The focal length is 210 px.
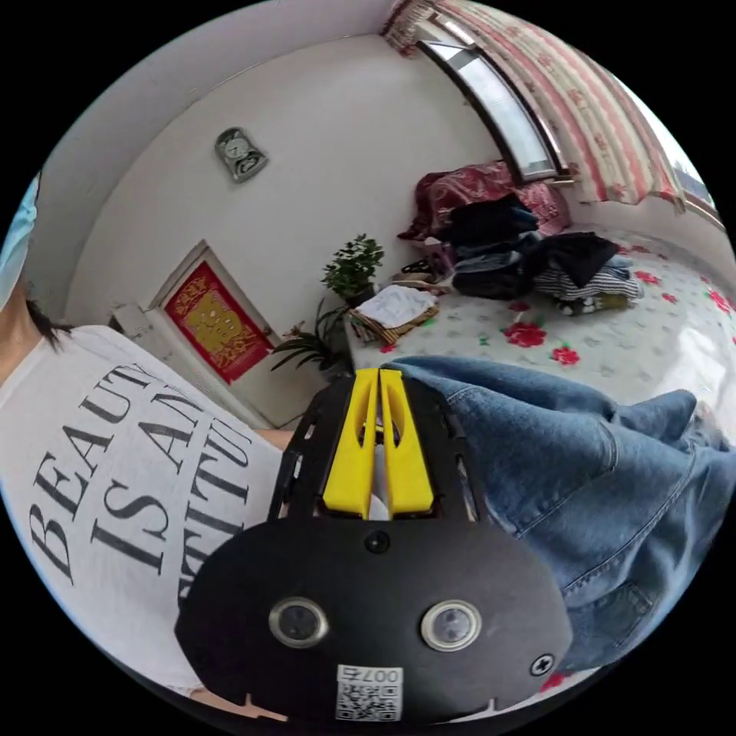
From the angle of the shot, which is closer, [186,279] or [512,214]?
[512,214]

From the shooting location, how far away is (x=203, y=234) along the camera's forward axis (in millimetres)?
1029

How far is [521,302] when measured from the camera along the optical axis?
624 mm

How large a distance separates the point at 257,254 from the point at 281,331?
1.868ft

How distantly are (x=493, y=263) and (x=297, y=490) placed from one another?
3.009 feet

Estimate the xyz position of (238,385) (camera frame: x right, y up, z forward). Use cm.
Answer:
(-121.6, -9.0, 178.3)

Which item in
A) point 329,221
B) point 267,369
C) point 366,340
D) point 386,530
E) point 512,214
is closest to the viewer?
point 386,530

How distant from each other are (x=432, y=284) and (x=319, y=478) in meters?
1.189

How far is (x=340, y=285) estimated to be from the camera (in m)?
1.040

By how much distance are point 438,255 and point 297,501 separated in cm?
136.7

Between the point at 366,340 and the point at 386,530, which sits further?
the point at 366,340

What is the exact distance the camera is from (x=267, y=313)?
1.405m

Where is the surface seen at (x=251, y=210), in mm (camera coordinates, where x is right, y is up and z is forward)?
(-776, 1081, 1041)

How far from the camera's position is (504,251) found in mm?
626

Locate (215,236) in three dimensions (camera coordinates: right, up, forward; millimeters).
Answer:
(-1052, 945, 1061)

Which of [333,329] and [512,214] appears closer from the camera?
[512,214]

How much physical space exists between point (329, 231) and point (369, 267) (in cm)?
50.9

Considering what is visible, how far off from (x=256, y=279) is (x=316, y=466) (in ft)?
5.189

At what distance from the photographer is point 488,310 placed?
2.266 ft

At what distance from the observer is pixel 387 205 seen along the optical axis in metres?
1.192

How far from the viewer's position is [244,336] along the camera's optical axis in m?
1.602

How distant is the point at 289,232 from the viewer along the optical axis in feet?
3.853

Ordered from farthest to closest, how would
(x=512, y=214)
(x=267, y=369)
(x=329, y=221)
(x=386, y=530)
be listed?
(x=267, y=369) > (x=329, y=221) > (x=512, y=214) > (x=386, y=530)
